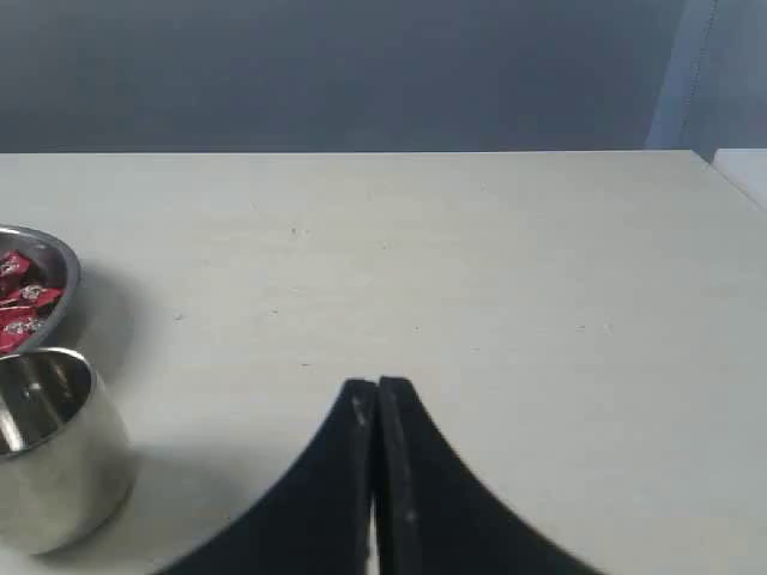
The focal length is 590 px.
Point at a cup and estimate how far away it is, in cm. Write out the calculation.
Location: (54, 461)
Endpoints: (66, 349), (66, 544)
Span in pixels = 544 - 349 = 195 px
True span ≈ 8.8 cm
Depth = focal length · true span / span in pixels = 590 · 8.8 / 195 = 26.6 cm
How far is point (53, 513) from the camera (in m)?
0.257
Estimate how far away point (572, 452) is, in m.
0.322
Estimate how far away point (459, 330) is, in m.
0.406
